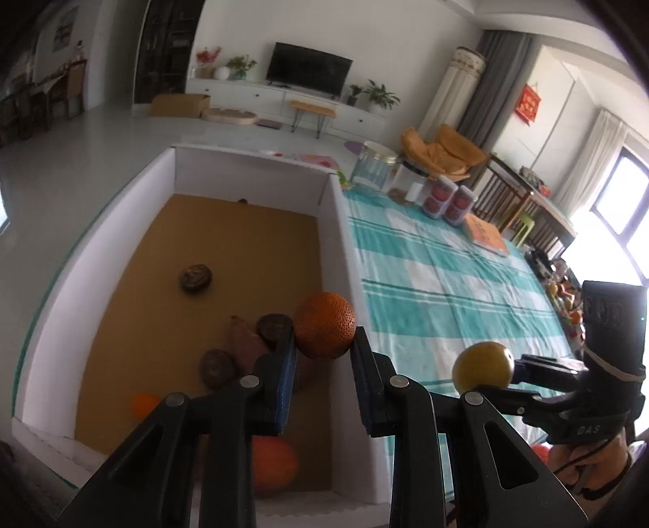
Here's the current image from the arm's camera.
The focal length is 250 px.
depth to the small tangerine at pixel (145, 405):
0.5 ft
the spot at (295, 143) z-depth:
6.9 ft
camera distance difference the spot at (234, 126) vs the spot at (457, 249):
4.8 ft
the spot at (295, 143) / the small tangerine at pixel (145, 405) distance:
7.6 ft
the spot at (466, 309) distance from lens:
1.5 ft
sensor-to-spot at (157, 127) distance:
5.7 ft
